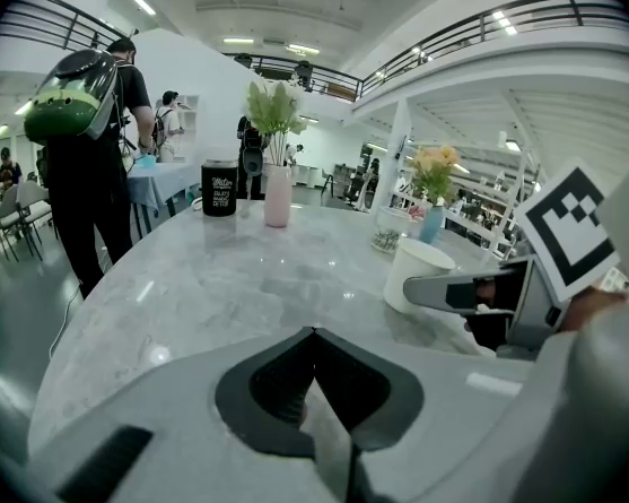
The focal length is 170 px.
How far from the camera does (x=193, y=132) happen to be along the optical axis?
226.9 centimetres

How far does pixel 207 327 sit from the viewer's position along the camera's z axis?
0.139 meters

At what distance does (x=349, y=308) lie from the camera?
19.9 cm

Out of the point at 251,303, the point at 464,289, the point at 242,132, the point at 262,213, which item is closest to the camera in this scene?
the point at 464,289

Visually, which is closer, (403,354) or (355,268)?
(403,354)

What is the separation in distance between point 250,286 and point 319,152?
5.497 metres

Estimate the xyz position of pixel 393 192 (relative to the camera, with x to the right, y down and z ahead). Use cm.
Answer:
(140.1, -103.6, 276.3)

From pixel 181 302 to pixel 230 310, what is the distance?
2.22 inches

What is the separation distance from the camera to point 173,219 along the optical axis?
0.309 meters

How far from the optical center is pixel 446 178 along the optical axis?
15.52 inches

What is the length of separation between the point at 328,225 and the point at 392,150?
9.785 feet

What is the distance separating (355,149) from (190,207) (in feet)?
18.379

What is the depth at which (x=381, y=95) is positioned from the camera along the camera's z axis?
8.814 ft

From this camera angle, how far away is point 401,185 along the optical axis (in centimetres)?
305.6

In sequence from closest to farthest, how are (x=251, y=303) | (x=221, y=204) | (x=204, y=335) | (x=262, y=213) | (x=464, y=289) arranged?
(x=464, y=289) → (x=204, y=335) → (x=251, y=303) → (x=221, y=204) → (x=262, y=213)

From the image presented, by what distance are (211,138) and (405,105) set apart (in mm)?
3505

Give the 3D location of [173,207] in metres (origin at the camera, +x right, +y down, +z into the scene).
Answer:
(-1.185, -0.360, 1.167)

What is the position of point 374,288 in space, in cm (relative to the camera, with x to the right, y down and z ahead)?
(8.8, 5.5, 24.1)

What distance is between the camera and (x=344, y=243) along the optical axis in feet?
1.188

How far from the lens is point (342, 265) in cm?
28.4

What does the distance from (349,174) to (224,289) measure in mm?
5541

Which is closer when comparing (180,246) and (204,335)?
(204,335)

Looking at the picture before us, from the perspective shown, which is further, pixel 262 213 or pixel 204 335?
pixel 262 213
